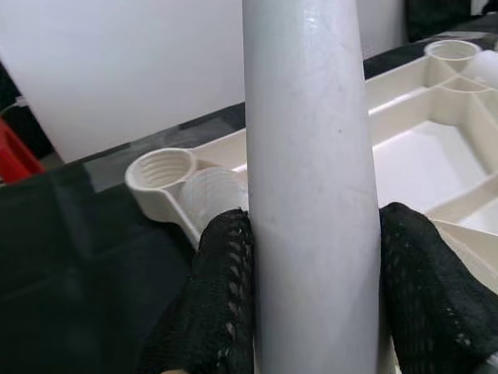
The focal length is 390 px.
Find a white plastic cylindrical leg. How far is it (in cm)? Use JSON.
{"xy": [314, 204], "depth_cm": 8.1}
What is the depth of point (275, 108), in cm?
8.7
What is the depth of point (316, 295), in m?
0.078
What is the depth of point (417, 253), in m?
0.072
